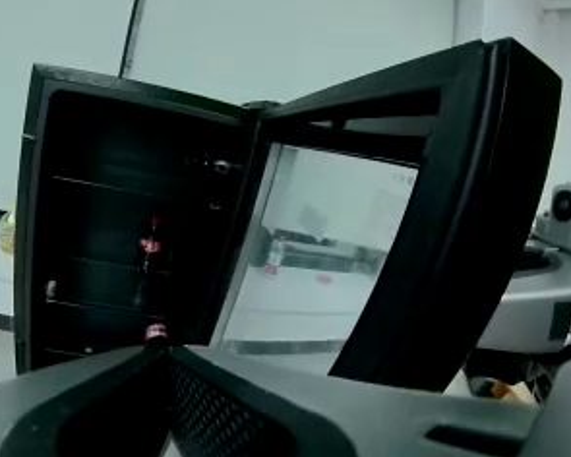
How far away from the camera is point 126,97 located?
324 mm

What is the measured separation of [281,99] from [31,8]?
109.9cm

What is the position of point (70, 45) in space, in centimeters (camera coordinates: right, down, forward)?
(-73.2, -69.0, 74.7)

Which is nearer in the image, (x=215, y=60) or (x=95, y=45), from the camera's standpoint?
(x=95, y=45)

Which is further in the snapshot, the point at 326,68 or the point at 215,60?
the point at 326,68

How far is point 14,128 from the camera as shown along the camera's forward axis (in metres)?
0.734

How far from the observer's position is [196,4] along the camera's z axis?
94.8cm

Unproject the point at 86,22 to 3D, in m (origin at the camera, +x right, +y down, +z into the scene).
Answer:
(-0.668, -0.779, 0.747)

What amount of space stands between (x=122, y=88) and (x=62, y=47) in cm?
85.1

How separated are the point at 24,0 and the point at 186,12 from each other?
0.651 metres

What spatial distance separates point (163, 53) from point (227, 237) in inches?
36.88

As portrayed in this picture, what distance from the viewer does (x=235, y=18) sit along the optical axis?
103.9cm

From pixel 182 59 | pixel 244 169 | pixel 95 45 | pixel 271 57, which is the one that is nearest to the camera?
pixel 244 169

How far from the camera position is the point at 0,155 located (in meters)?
0.735

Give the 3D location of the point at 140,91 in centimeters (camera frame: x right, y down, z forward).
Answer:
(-18.1, -18.5, 32.9)

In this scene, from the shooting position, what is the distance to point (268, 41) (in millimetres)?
1135

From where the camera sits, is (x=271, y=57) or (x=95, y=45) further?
(x=271, y=57)

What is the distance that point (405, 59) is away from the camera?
149.6 cm

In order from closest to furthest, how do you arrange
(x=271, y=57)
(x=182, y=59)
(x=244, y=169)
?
1. (x=244, y=169)
2. (x=182, y=59)
3. (x=271, y=57)

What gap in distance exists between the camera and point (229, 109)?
394 mm

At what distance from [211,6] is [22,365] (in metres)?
1.348

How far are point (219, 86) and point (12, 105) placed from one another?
846 millimetres

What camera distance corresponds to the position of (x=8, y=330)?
805 millimetres
